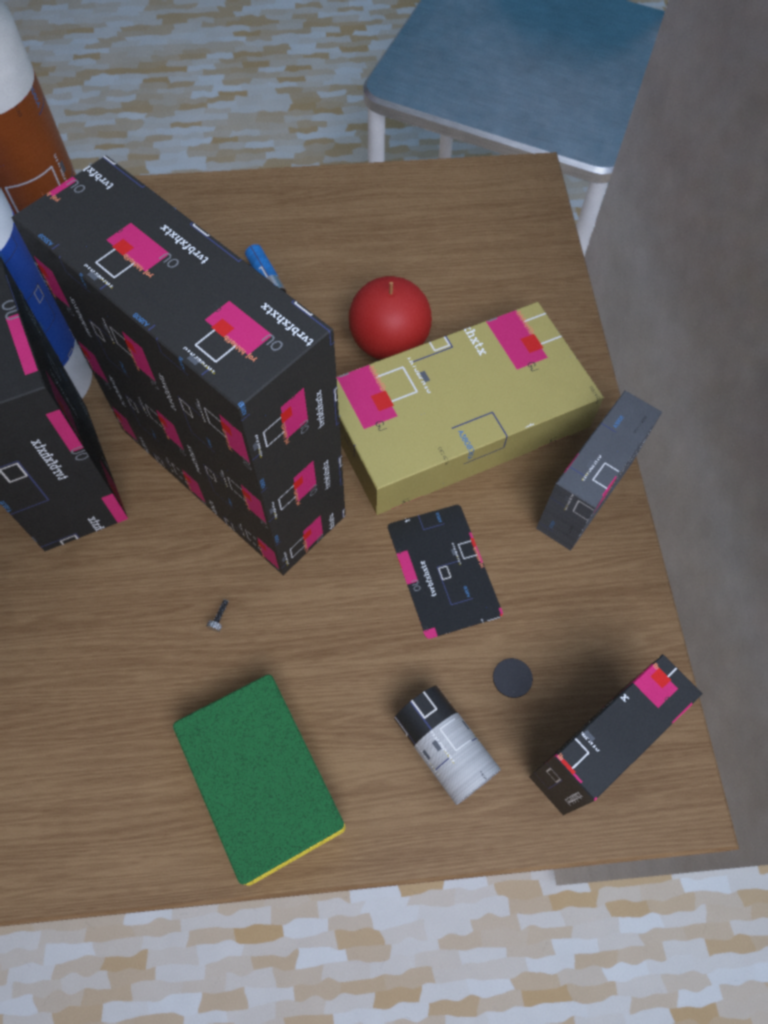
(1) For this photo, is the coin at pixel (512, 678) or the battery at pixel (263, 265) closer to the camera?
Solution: coin
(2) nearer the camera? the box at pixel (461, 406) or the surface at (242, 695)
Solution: surface at (242, 695)
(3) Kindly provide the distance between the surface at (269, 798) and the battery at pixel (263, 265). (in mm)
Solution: 402
